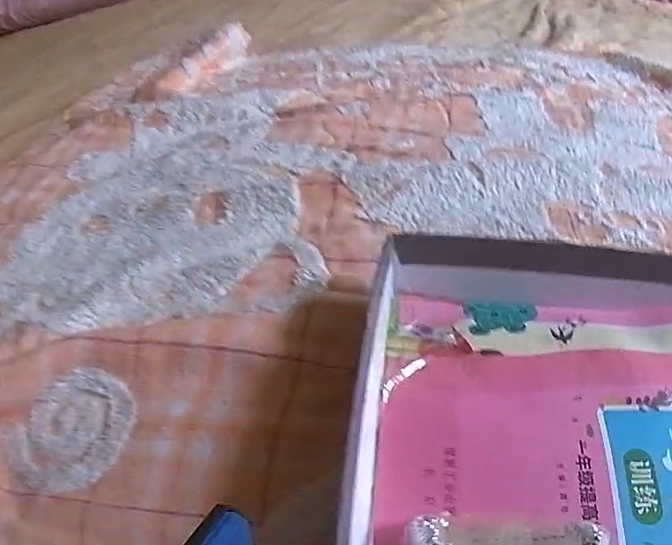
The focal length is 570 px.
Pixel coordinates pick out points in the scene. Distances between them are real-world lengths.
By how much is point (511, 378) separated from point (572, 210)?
162 millimetres

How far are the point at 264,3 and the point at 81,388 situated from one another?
0.886 meters

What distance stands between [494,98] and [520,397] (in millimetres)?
364

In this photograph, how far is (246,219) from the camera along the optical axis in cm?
35.3

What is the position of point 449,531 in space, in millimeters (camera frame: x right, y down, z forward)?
(34, 84, 168)

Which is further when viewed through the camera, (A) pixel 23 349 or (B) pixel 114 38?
(B) pixel 114 38

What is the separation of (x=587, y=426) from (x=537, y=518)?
0.169 ft

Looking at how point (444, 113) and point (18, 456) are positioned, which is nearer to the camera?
point (18, 456)

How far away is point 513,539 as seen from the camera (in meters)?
0.161

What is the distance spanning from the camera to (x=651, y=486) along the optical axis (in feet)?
0.612

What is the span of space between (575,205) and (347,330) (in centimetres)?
19.2

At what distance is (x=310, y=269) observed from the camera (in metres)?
0.308

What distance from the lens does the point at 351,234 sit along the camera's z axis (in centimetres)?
33.4

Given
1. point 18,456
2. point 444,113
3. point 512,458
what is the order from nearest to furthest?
point 512,458 → point 18,456 → point 444,113

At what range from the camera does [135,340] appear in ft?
0.862

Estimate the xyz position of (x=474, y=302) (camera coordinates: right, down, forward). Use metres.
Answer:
(0.070, 0.015, 0.283)

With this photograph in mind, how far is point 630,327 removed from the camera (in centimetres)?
26.3

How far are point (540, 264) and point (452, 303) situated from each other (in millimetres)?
49

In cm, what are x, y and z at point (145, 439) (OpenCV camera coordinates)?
(-8.6, 6.8, 23.1)

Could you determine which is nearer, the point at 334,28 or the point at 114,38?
the point at 334,28

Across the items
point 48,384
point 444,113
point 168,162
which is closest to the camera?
point 48,384

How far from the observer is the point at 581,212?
0.350 m

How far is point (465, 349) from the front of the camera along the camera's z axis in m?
0.259
